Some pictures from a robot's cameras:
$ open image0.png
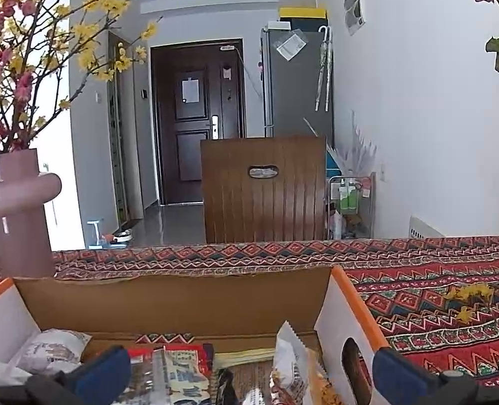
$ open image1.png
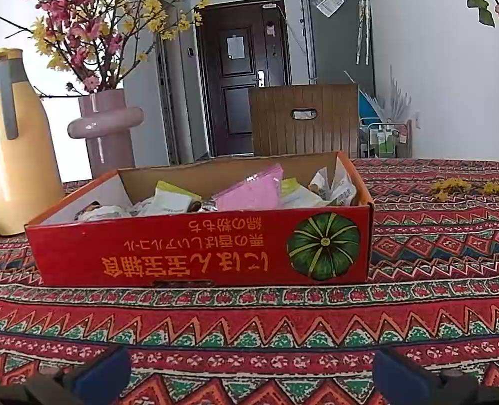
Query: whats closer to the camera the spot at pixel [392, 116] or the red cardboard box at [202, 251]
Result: The red cardboard box at [202, 251]
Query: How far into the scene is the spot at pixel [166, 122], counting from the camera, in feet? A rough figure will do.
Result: 12 ft
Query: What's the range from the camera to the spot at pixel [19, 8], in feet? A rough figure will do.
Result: 8 ft
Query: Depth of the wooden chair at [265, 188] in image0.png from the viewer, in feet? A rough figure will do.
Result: 4 ft
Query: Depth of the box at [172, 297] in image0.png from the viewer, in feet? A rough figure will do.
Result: 1 ft
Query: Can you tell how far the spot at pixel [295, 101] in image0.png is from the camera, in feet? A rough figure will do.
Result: 10 ft
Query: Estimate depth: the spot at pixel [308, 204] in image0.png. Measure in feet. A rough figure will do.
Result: 4 ft
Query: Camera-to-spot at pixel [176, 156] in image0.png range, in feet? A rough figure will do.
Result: 15 ft
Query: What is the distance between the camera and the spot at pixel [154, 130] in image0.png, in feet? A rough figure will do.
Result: 15 ft
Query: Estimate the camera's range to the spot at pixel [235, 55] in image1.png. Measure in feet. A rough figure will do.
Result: 15 ft
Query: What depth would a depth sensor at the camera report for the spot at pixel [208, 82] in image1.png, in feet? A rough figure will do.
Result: 15 ft
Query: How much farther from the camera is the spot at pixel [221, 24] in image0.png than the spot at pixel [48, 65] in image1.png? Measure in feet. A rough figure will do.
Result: 12 ft
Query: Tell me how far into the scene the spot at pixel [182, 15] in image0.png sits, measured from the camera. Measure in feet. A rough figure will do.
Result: 14 ft
